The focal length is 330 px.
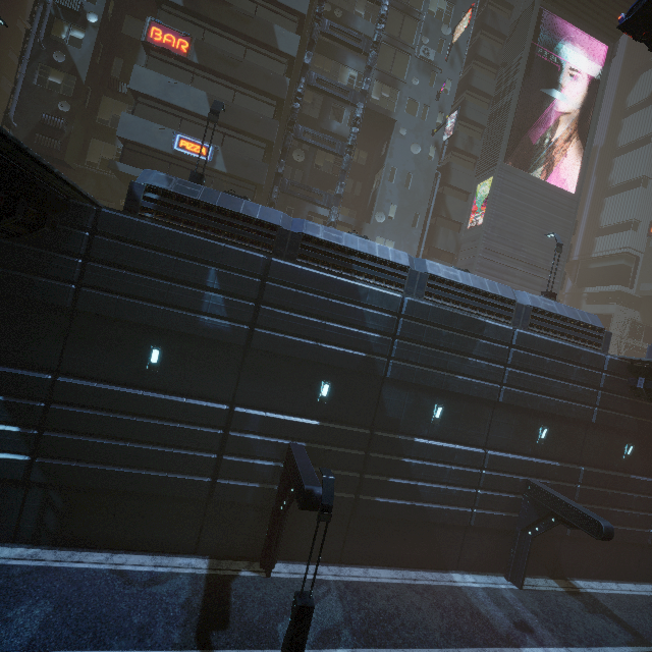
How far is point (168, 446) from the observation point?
1223cm

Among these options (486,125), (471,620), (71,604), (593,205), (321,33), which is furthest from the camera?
(593,205)

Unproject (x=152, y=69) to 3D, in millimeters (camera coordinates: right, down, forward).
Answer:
(-10814, -15952, 20297)

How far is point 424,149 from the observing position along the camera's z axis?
27.8 m

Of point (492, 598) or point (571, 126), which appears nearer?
point (492, 598)

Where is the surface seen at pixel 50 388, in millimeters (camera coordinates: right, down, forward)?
(-9477, 2155, 11211)

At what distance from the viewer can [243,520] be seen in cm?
1304

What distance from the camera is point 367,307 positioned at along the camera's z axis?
550 inches

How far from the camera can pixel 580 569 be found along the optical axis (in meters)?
17.4

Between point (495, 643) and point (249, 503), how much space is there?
1038 centimetres

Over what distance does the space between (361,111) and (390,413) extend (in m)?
21.9

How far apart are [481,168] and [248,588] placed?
34670 mm

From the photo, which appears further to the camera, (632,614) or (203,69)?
(203,69)

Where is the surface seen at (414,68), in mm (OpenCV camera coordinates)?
(7391, -21576, 27344)

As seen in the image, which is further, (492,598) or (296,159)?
(296,159)

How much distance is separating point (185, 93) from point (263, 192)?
738cm

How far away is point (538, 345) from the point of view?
1596 centimetres

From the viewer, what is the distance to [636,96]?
4684 centimetres

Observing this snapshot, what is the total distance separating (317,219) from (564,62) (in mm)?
35615

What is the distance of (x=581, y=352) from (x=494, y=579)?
1190 cm

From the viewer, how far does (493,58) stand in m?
30.9

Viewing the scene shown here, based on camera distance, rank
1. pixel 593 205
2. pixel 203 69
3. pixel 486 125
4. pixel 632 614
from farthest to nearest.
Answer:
pixel 593 205 > pixel 486 125 > pixel 203 69 > pixel 632 614

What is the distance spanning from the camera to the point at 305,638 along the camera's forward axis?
8.59 meters
